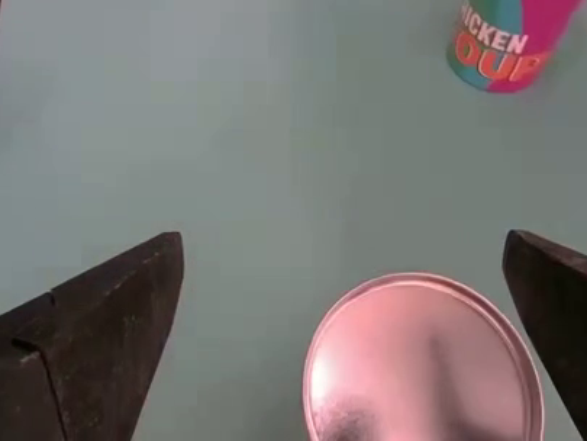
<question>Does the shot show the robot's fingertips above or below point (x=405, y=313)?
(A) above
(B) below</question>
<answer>(A)</answer>
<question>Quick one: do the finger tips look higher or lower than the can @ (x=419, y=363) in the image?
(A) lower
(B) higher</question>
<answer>(B)</answer>
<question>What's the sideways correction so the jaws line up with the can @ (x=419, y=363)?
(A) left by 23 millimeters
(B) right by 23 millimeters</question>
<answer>(B)</answer>
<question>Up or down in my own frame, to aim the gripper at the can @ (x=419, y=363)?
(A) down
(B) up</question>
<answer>(A)</answer>
